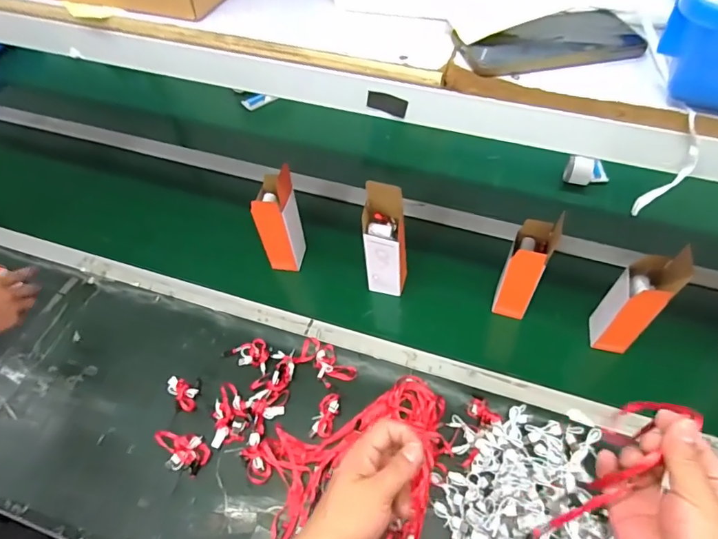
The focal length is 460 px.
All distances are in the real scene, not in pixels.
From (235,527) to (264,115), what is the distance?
1366mm

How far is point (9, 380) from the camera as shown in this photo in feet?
2.91

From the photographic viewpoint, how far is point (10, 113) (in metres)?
1.17

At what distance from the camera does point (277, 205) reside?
0.82 m

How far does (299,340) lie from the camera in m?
0.87

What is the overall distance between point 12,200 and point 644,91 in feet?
4.75

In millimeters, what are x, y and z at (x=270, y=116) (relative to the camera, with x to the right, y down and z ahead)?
(-314, -552, 1710)

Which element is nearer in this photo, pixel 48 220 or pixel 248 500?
pixel 248 500

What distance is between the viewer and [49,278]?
972 mm

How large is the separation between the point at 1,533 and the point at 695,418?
4.064ft

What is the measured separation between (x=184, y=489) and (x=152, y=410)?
6.06 inches

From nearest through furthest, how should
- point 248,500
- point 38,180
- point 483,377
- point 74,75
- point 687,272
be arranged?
point 687,272, point 248,500, point 483,377, point 38,180, point 74,75

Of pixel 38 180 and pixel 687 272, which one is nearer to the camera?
pixel 687 272

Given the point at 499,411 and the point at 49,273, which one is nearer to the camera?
the point at 499,411

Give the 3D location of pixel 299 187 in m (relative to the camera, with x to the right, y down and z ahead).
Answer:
(-0.116, -0.162, 0.931)

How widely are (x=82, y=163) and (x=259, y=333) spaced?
876mm

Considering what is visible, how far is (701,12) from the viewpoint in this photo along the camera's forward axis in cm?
28.1

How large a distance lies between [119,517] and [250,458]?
0.21 m

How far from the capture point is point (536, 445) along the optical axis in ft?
2.34

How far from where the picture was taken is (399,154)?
5.752ft

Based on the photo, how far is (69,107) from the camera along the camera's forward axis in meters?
1.75

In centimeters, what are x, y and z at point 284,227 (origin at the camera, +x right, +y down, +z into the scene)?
(-13.3, -7.6, 86.2)

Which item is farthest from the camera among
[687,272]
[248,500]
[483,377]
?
[483,377]
